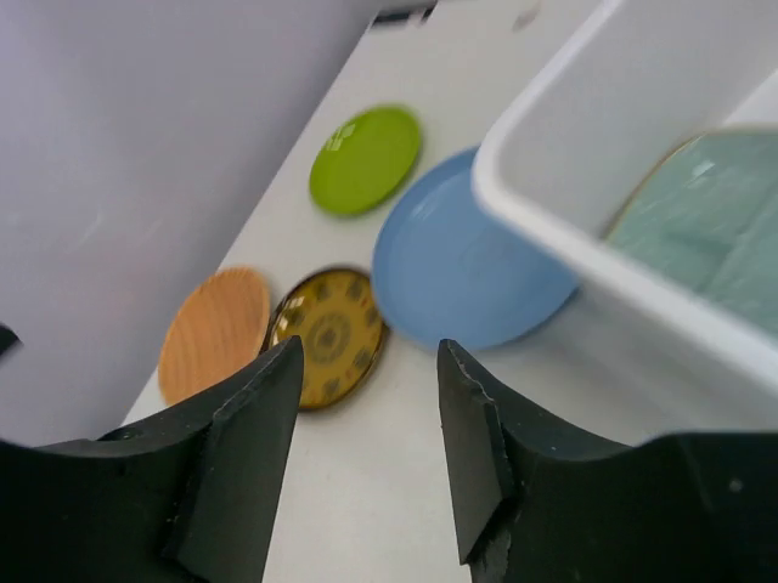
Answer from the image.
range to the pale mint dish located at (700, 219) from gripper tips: 27.4 cm
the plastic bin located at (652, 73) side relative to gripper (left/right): right
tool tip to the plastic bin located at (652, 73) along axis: 20.4 cm
